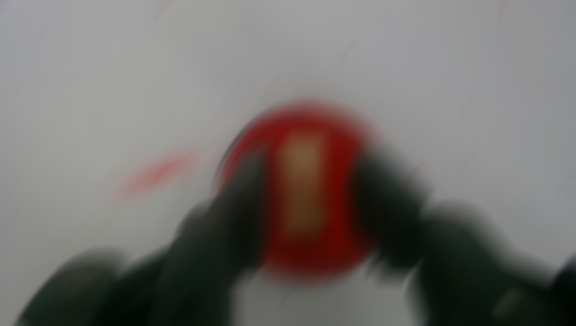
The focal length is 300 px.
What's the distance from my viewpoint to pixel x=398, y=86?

Approx. 161 mm

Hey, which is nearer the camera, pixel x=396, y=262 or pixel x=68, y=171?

Pixel x=396, y=262

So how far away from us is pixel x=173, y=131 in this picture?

Approx. 145 mm

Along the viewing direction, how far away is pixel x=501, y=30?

Approx. 175 mm

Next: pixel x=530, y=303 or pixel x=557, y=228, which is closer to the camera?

Pixel x=530, y=303

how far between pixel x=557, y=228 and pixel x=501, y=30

Approx. 117 mm

